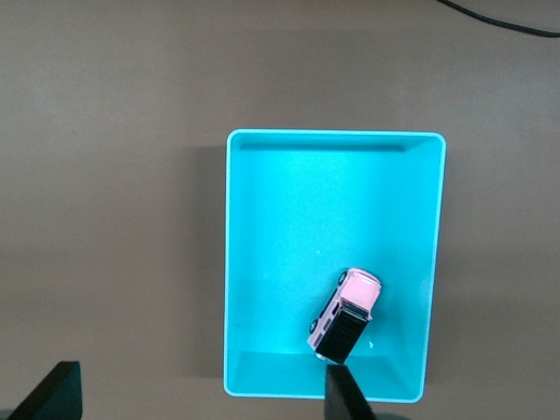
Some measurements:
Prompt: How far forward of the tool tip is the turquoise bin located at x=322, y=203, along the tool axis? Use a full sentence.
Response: The turquoise bin located at x=322, y=203 lies ahead of the gripper tips, along the gripper axis, by 41.0 centimeters.

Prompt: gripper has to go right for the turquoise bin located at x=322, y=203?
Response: yep

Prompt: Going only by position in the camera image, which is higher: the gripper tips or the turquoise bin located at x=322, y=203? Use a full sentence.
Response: In the camera image, the turquoise bin located at x=322, y=203 appears higher than the gripper tips.

